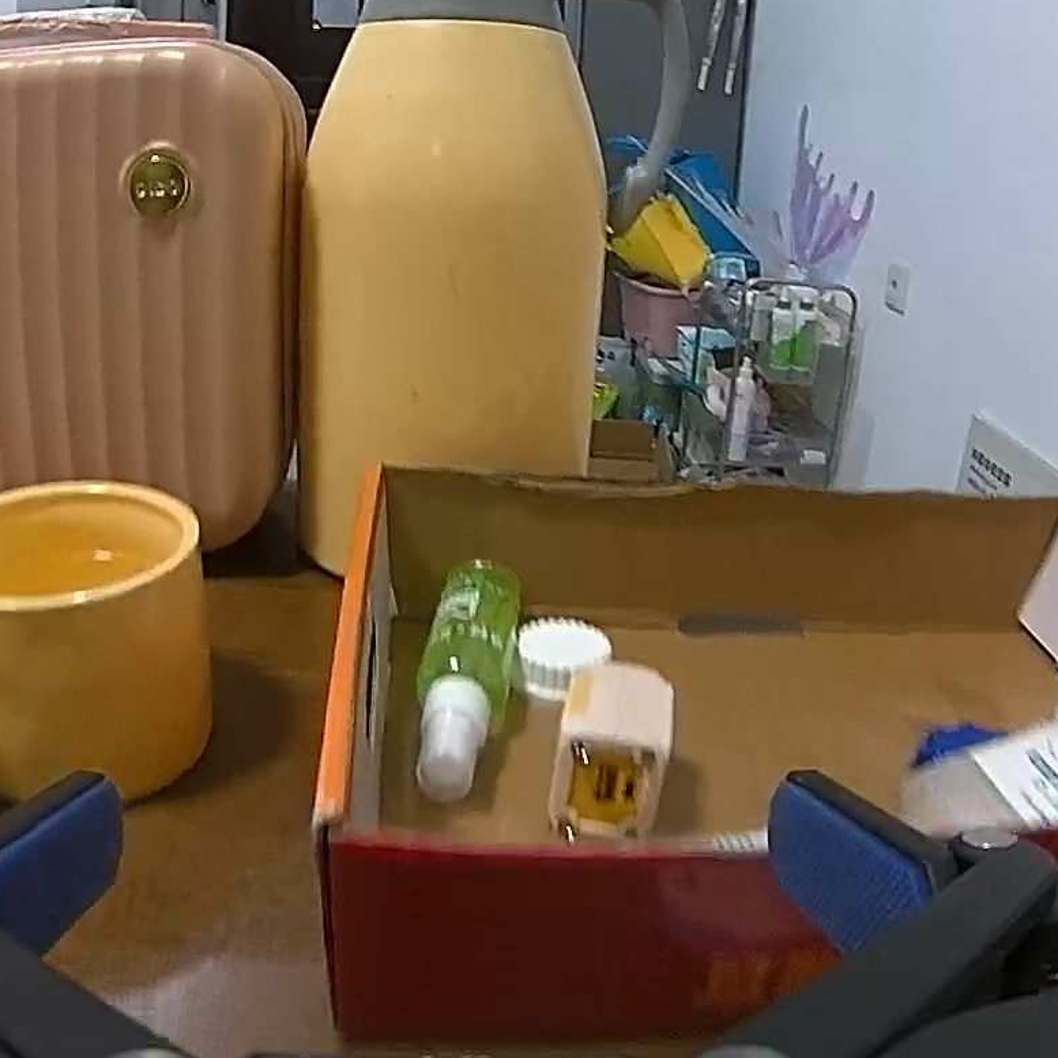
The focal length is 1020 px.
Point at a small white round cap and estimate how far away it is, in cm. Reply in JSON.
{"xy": [455, 712], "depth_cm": 32.4}
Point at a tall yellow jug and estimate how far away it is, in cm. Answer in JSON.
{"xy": [455, 165], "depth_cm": 39.4}
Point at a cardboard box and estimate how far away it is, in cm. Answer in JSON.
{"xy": [819, 632], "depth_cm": 43.3}
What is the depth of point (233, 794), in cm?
31.8
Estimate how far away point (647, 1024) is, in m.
0.23
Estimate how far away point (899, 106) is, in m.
1.70
